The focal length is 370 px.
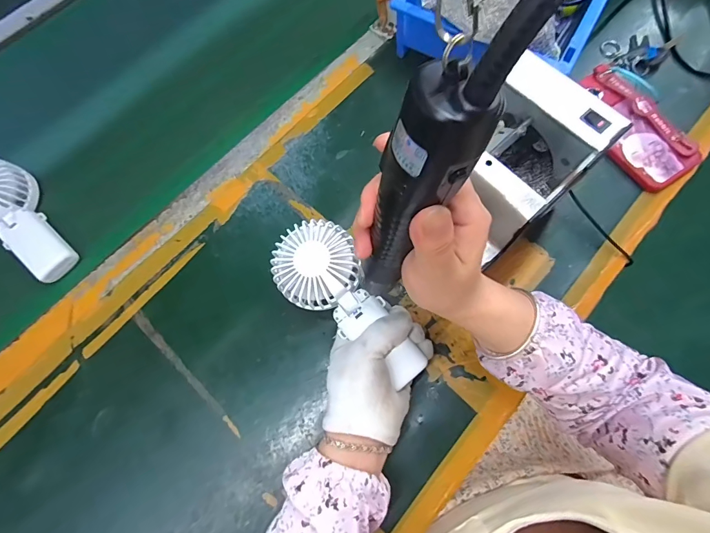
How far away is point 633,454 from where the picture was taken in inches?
11.03

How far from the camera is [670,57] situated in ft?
1.53

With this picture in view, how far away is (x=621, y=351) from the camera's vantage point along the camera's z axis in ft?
1.04

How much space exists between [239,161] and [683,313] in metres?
1.62

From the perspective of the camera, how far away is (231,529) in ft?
1.17

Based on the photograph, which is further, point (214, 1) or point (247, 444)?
point (214, 1)

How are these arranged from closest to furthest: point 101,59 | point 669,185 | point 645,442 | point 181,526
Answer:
point 645,442
point 181,526
point 669,185
point 101,59

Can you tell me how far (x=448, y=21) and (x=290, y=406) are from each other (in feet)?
1.45

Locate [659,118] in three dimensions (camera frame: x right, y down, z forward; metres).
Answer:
(0.356, -0.173, 0.422)

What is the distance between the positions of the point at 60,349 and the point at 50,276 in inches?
3.40

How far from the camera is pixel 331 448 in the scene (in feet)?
1.00

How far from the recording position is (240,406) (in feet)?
1.28

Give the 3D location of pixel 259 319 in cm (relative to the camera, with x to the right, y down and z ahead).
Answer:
(-10.2, 5.6, 40.8)

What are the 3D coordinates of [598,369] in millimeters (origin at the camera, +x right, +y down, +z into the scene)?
(200, 85, 305)

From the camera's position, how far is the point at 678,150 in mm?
417

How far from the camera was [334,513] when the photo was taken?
29.2 centimetres

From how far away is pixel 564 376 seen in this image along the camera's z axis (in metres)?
0.30

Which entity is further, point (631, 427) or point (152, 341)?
point (152, 341)

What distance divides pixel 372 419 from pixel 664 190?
16.04 inches

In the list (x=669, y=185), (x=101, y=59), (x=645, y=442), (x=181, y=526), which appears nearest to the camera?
(x=645, y=442)

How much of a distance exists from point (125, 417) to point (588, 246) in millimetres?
521

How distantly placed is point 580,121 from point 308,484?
35.6 cm

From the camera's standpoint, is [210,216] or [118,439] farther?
[210,216]
